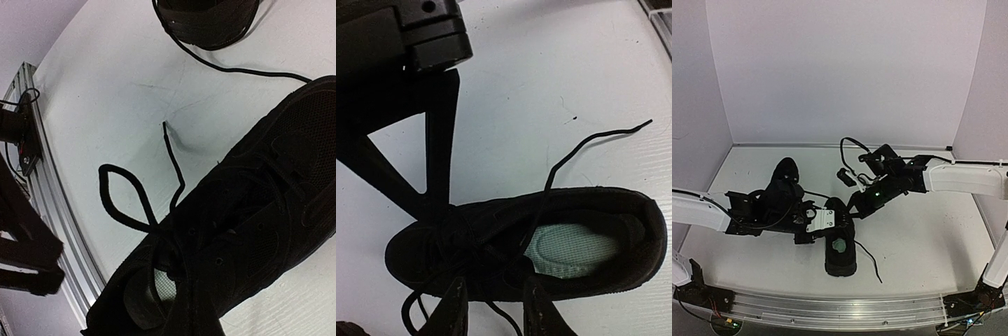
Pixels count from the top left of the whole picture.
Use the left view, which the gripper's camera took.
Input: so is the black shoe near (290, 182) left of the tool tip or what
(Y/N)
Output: N
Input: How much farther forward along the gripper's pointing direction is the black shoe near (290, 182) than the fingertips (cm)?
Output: The black shoe near (290, 182) is 5.1 cm ahead.
